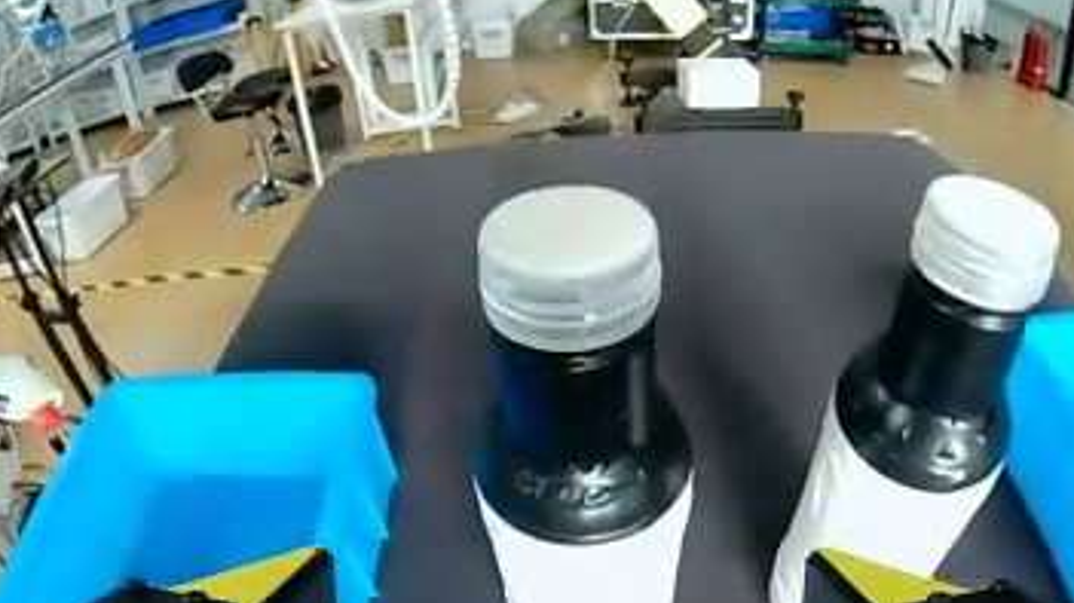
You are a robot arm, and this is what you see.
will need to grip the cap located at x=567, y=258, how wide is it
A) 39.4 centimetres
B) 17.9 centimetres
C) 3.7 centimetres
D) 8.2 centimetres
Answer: C
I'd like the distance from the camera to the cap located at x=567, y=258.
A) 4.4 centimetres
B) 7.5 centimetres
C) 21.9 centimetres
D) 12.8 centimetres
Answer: D
